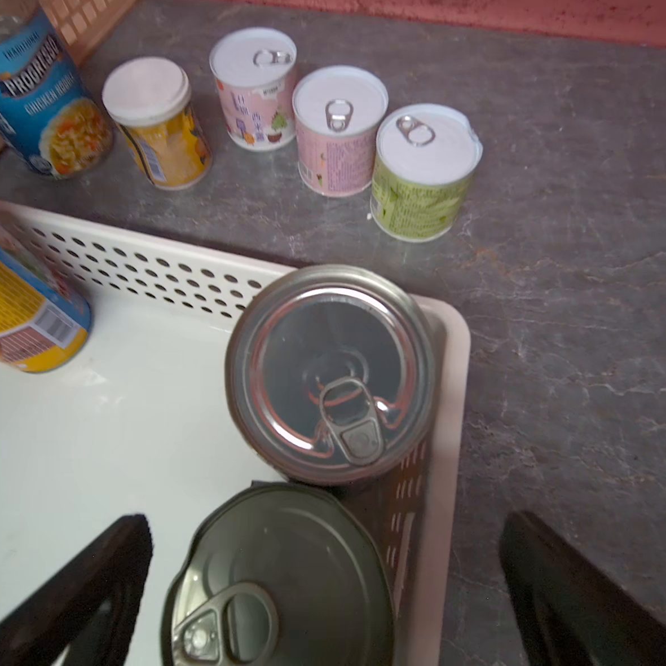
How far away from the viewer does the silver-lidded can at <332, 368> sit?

6.1 inches

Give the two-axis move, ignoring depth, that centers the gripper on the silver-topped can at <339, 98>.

0.5 inches to the right, 4.0 inches up

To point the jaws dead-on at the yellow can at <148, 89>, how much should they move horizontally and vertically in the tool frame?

5.3 inches to the left, 4.2 inches up

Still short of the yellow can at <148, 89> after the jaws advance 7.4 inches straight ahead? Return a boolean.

true

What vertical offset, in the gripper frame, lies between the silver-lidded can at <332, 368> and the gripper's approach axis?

0.1 inches up

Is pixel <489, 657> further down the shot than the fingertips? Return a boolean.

true

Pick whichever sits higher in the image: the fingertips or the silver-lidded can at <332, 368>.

the silver-lidded can at <332, 368>

